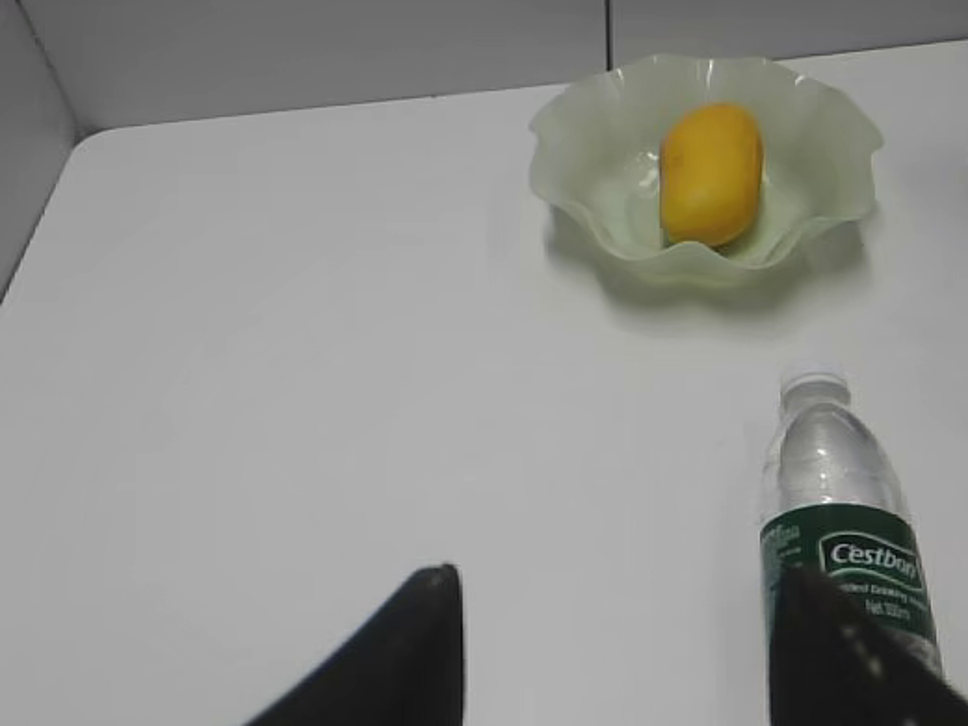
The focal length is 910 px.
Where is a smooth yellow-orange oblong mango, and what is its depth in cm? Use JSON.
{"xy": [712, 156], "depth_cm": 53.4}
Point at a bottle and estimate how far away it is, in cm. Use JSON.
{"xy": [837, 509], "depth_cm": 36.1}
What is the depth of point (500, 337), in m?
0.51
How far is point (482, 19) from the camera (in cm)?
66.0
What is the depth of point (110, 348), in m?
0.52
